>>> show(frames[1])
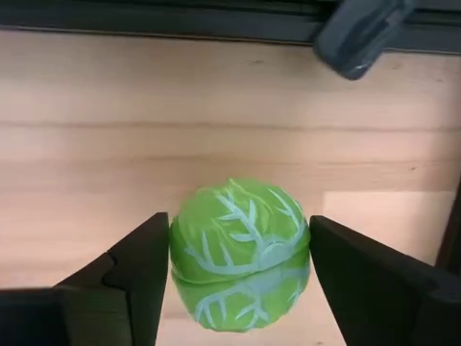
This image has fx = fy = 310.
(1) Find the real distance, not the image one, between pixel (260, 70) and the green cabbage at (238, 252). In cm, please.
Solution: 8.3
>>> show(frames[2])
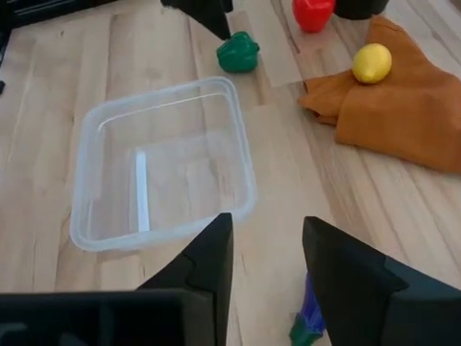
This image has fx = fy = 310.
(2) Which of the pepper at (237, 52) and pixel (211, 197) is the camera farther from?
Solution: pepper at (237, 52)
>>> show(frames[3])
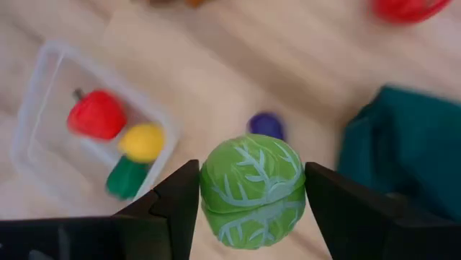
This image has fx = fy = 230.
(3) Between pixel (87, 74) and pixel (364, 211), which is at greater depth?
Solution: pixel (87, 74)
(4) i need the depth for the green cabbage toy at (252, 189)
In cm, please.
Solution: 8.9
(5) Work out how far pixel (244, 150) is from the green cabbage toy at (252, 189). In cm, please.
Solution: 1.6
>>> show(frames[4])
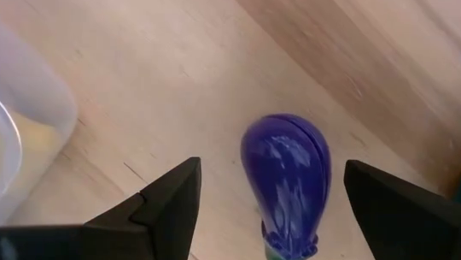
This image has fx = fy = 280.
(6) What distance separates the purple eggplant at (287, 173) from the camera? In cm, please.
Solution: 10.5
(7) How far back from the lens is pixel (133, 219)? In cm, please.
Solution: 6.3
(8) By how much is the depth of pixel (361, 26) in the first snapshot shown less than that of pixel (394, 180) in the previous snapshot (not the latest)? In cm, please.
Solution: 9.9
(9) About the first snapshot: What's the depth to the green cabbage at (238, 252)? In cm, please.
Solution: 8.9
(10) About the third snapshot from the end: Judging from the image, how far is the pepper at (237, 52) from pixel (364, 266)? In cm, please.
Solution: 38.1
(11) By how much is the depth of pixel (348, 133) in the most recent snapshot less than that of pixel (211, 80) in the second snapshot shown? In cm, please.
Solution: 21.4
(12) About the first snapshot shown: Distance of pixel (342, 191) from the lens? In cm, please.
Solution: 16.0
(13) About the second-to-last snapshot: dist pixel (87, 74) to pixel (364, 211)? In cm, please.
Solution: 34.2
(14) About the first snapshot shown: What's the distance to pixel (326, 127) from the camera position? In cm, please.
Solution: 14.9
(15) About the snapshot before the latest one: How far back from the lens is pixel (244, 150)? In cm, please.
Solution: 9.6
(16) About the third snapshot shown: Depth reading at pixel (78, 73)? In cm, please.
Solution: 30.8
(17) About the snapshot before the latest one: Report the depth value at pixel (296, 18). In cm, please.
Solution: 23.1
